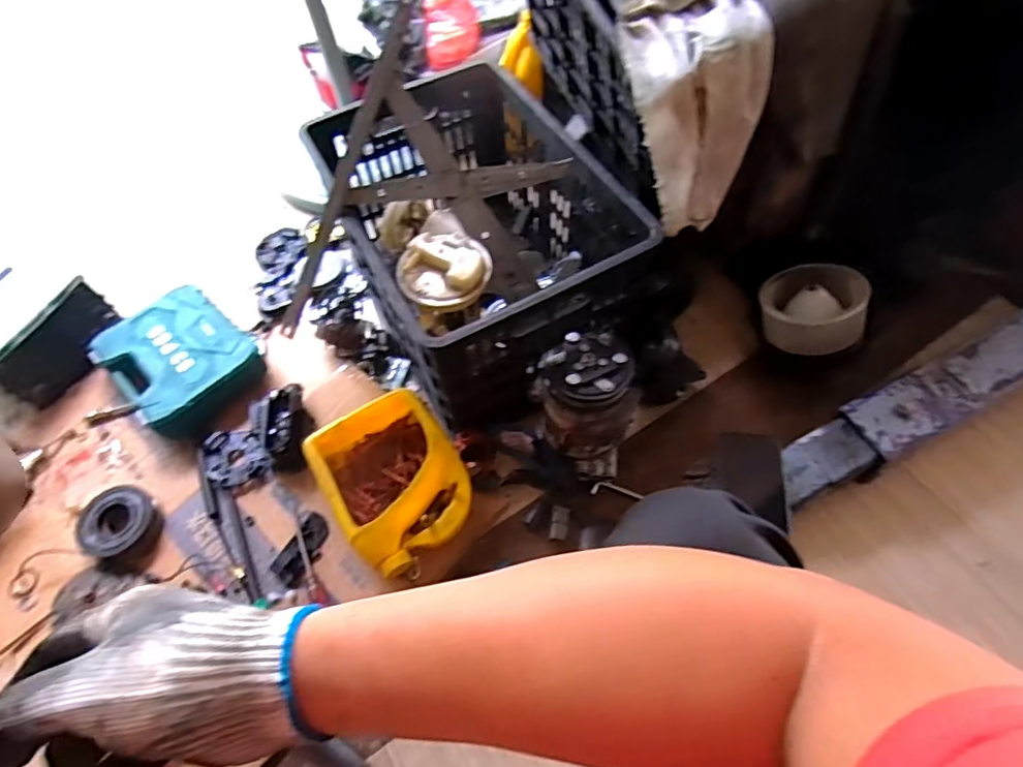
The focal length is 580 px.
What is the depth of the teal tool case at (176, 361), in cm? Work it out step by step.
Endpoints: (115, 324), (206, 428)
Physical size ≈ 22.5 cm
Size in pixels = √((206 − 115)² + (428 − 324)²) = 138 px
Distance = focal length × physical size / size in pixels = 580 × 22.5 / 138 = 94.6 cm
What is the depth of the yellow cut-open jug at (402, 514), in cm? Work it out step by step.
Endpoints: (353, 410), (434, 547)
Physical size ≈ 22.1 cm
Size in pixels = √((434 − 353)² + (547 − 410)²) = 159 px
Distance = focal length × physical size / size in pixels = 580 × 22.1 / 159 = 80.6 cm
